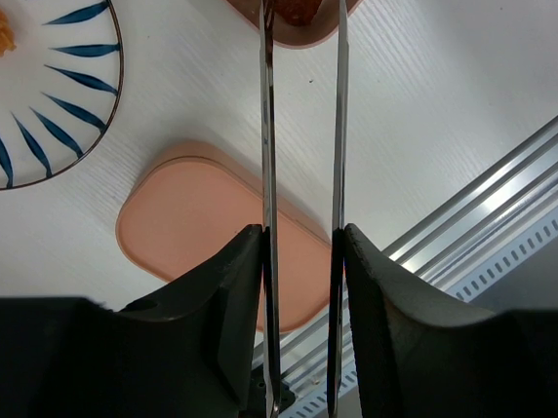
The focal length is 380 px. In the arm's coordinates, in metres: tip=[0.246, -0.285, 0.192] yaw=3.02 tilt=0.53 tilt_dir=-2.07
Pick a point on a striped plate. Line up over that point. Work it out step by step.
Striped plate: at (52, 92)
Spot straight below the gripper: (257, 129)
Offset right in the picture ≈ -0.144 m
Offset up in the picture ≈ 0.039 m
Picture right, in the arm's axes = (cos(yaw), sin(yaw)) = (cos(3.02), sin(3.02)) = (-0.993, 0.121)
Picture up, in the arm's axes = (-sin(yaw), cos(yaw)) = (-0.121, -0.993)
Move = offset right × picture right + offset up × picture up = -0.144 × (-0.993, 0.121) + 0.039 × (-0.121, -0.993) = (0.138, -0.056) m
New position = tip + move = (0.246, -0.285) + (0.138, -0.056) = (0.384, -0.341) m
Length of the move = √(0.138² + (-0.056)²) = 0.149 m
Lined up to begin with (within 0.02 m)? 0.149 ≥ 0.02, so no
